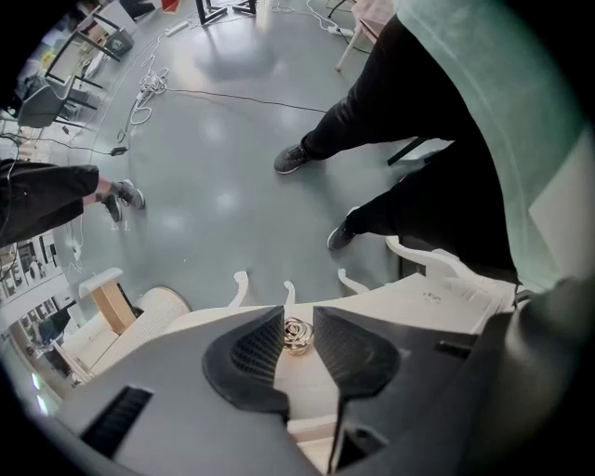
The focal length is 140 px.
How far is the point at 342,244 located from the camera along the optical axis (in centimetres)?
79.3

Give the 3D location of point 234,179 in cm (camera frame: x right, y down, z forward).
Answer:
(-33.3, -30.5, 66.9)

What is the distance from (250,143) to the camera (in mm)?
633

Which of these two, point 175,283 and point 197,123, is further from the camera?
point 175,283

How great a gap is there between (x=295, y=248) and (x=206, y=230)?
0.518 m

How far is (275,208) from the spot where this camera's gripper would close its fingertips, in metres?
0.670

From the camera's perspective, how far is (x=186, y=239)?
70.5 centimetres

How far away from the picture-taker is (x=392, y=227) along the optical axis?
1.329ft

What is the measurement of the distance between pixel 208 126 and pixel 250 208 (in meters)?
0.534

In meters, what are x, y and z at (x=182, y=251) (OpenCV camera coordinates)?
(-0.708, 0.084, 0.717)

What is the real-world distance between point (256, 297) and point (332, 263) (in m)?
0.536

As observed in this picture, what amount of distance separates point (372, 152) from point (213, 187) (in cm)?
94.3

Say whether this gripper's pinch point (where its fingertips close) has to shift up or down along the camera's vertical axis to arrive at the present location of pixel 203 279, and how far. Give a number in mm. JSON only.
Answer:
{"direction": "down", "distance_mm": 212}

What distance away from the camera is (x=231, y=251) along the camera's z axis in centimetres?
75.7

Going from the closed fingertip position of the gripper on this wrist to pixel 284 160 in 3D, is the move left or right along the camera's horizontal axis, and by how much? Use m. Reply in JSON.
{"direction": "left", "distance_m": 0.072}

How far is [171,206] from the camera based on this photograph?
647 mm

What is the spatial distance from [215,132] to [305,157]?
520mm

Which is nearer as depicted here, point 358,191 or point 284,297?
point 358,191

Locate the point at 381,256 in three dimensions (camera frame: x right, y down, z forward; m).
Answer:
(0.578, 0.127, 0.881)

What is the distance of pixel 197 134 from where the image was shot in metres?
0.572

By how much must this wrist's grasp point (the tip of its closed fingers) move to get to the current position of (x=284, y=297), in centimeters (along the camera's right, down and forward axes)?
(-9.9, 34.0, 75.7)

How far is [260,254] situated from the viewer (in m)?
0.782

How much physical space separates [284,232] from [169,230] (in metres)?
0.714

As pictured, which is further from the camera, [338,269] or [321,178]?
[338,269]

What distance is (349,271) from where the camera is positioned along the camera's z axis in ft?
2.879
